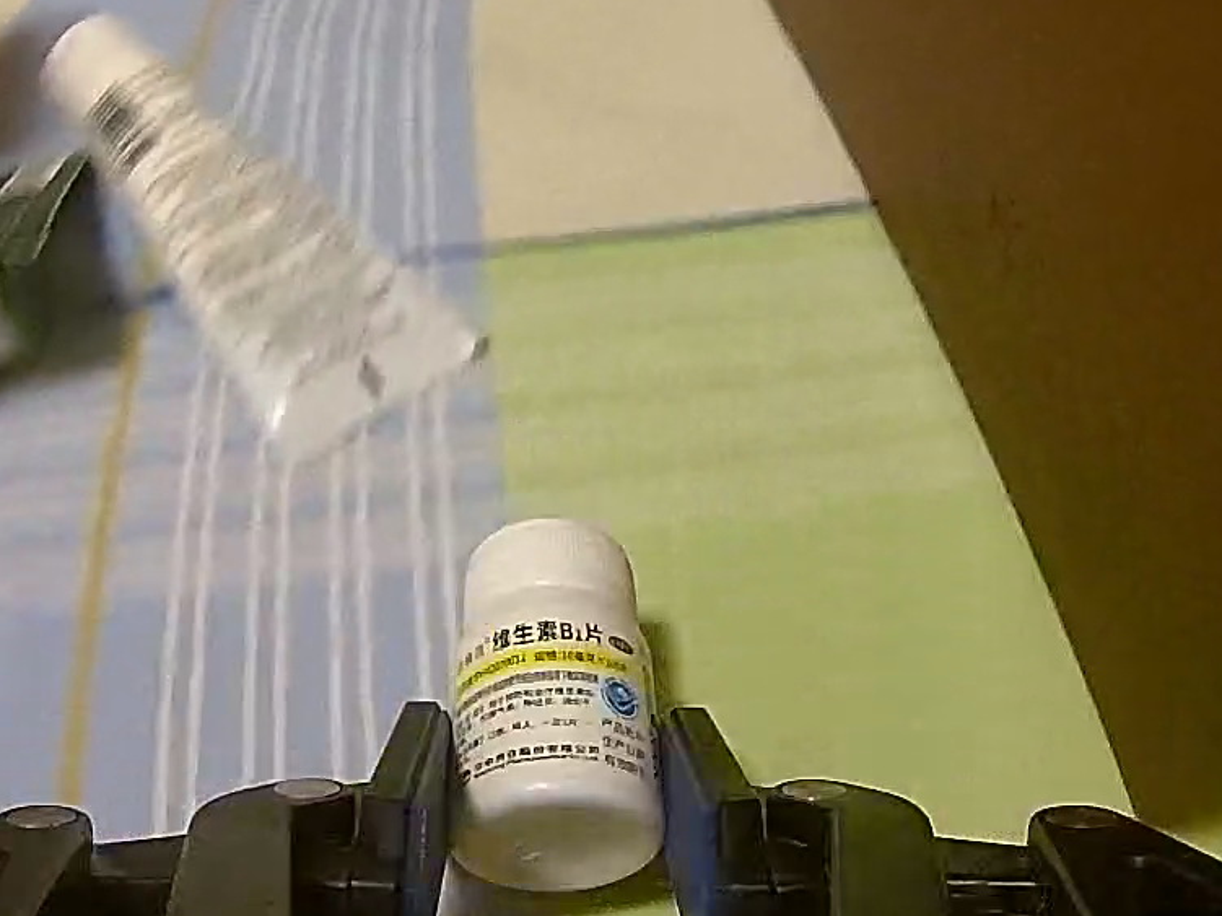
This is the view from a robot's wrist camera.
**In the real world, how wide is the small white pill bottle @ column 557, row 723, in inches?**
Roughly 1.0 in

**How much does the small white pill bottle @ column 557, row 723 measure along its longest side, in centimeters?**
Roughly 4.7 cm

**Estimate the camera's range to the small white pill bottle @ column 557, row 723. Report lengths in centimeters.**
Roughly 13.4 cm

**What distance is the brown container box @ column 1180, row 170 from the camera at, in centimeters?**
Roughly 13.1 cm

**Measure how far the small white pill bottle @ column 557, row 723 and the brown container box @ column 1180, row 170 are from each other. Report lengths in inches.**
Roughly 3.9 in

